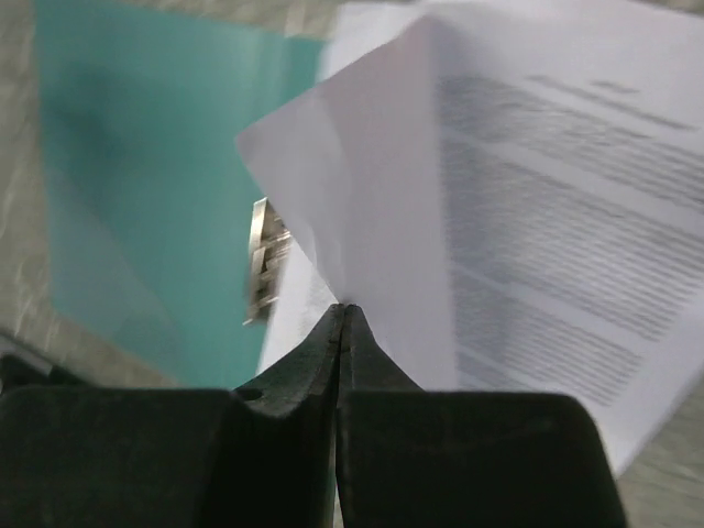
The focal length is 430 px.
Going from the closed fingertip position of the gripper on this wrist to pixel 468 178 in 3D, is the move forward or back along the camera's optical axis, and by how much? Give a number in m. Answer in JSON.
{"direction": "forward", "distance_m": 0.099}

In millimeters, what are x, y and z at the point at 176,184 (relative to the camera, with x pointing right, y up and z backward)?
(-146, 62, -342)

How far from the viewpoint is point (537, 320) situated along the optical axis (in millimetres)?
253

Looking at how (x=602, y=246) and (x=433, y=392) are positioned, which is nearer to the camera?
(x=433, y=392)

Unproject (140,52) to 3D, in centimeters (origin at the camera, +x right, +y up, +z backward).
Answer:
(-16.7, 15.8, -32.3)

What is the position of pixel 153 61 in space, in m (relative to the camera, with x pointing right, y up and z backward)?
(-0.155, 0.150, -0.320)

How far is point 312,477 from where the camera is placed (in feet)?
0.21

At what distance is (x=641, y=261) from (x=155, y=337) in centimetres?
39.0

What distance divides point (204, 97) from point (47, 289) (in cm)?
30.6

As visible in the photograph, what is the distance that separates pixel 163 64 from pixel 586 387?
36.0 cm

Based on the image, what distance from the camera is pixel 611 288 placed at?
0.762 feet

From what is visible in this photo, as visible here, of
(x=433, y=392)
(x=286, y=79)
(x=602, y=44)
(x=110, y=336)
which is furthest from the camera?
(x=110, y=336)

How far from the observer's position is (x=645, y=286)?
225 mm

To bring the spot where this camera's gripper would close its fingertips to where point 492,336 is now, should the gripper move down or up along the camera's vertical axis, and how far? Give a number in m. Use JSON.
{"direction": "down", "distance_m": 0.027}

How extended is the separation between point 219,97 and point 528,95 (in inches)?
8.10

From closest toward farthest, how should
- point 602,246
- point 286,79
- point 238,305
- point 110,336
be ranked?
point 602,246, point 286,79, point 238,305, point 110,336

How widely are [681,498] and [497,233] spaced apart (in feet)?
0.60

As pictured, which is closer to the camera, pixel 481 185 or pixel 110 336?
pixel 481 185

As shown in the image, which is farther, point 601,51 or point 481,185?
point 481,185

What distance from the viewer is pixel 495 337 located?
26.6cm

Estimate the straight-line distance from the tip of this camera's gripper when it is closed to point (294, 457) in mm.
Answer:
96

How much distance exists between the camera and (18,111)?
15.79 inches

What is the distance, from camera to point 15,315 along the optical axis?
500mm

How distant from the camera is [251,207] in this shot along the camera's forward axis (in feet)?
1.04

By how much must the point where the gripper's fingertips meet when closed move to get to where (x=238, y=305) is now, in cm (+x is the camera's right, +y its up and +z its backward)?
(-9.3, -1.6, -19.9)

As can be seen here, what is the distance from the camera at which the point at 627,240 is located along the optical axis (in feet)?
0.73

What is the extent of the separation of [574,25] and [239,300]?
28.4 centimetres
